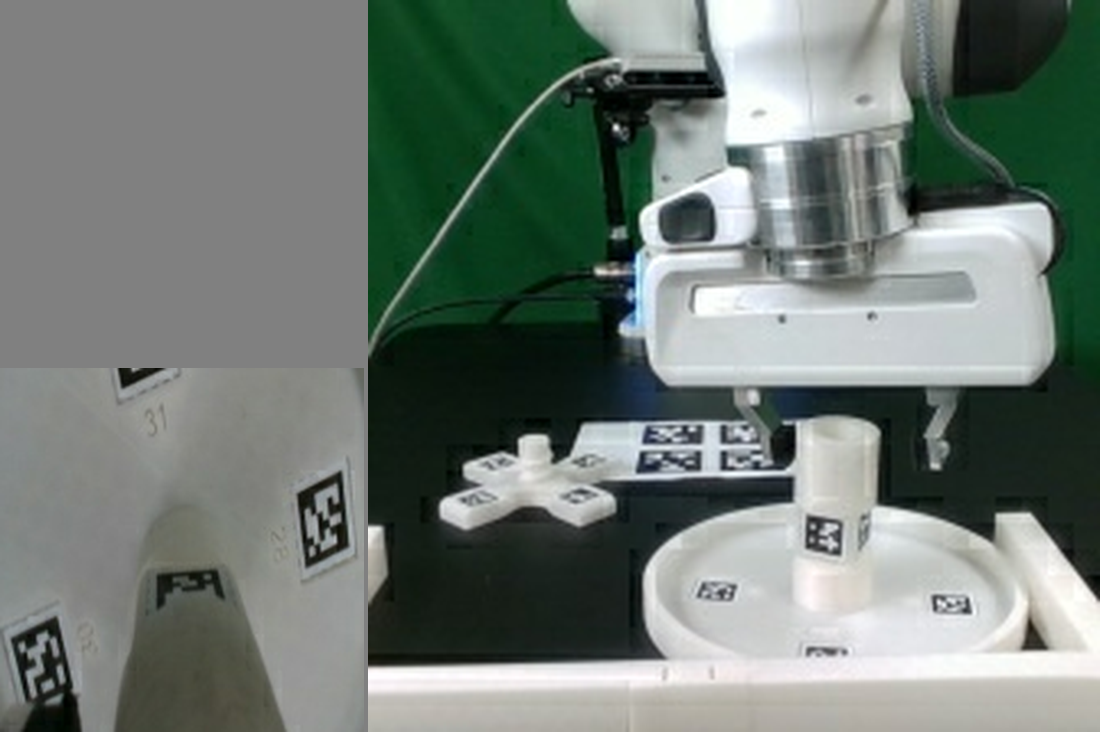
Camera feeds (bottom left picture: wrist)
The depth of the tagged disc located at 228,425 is 14.5 centimetres.
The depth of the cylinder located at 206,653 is 7.8 centimetres.
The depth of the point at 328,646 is 16.1 centimetres.
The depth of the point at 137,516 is 15.0 centimetres.
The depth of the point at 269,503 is 15.0 centimetres.
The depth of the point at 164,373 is 14.1 centimetres.
